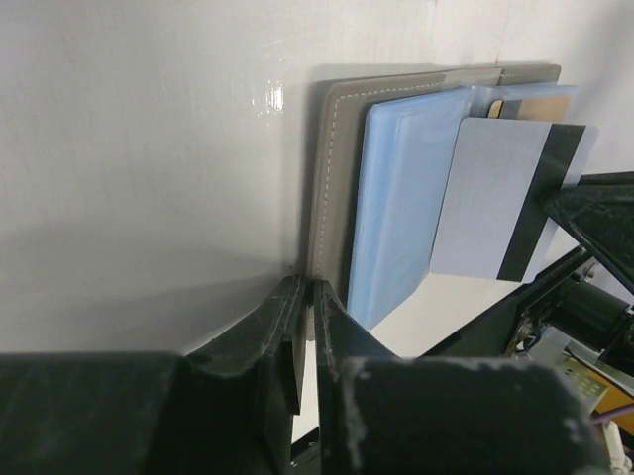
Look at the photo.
Question: Checking: how far is the surface at (555, 29) from my camera right now? Reply in plain English.
Answer: Estimated at 0.187 m.

Question: how far away is the surface at (224, 274) from the surface at (291, 42)
Reply in plain English.
Answer: Best guess: 0.075 m.

Question: Estimate how far from the lens the surface at (487, 263) is. Reply in plain English.
Answer: Estimated at 0.195 m.

Question: Which of the surface at (365, 79) or the surface at (420, 150) is the shorter distance from the camera? Reply in plain English.
Answer: The surface at (365, 79) is in front.

Question: If you stretched a string from the surface at (487, 263) straight to the surface at (555, 29), how long would it be? Reply in plain English.
Answer: Around 0.119 m, point to point.

Question: How far apart, point to point, are the surface at (115, 270) and the surface at (420, 150)? Reply in plain English.
Answer: Roughly 0.110 m in a straight line.

Question: What's the depth to the surface at (224, 274)? Reply in plain English.
Answer: The camera is 0.130 m from the surface at (224, 274).

